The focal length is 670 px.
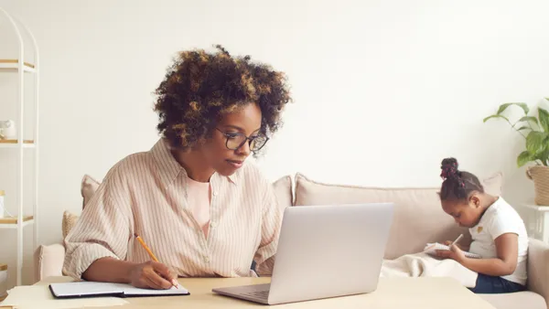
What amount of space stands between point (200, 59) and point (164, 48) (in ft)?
6.17

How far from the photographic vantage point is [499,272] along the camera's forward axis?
2631mm

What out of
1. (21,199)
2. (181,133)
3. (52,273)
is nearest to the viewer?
(181,133)

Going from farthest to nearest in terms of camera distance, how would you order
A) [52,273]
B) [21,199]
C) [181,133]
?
1. [21,199]
2. [52,273]
3. [181,133]

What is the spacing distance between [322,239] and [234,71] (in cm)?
48

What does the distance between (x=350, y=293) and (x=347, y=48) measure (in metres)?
2.21

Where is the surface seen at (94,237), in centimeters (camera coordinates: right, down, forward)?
(-42, 19, 154)

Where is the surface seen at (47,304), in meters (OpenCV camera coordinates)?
(-0.43, 0.28, 1.25)

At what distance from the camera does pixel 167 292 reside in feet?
4.53

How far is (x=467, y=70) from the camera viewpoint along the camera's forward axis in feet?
11.5

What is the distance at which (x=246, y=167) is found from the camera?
6.07 feet

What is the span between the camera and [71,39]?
3426mm

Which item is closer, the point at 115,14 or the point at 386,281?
the point at 386,281

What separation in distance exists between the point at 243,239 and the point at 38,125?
205 cm

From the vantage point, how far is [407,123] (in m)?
3.51

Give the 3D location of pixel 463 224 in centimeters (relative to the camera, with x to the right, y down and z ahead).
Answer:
(80, 29, 282)

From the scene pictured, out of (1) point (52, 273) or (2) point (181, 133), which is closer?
(2) point (181, 133)

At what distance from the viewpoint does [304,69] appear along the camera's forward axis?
3488mm

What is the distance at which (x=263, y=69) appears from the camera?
1674mm

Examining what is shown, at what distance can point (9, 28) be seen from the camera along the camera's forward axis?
340 cm

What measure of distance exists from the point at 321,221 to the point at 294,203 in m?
1.73

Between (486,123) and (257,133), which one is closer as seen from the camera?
(257,133)

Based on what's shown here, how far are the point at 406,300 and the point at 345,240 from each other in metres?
0.19
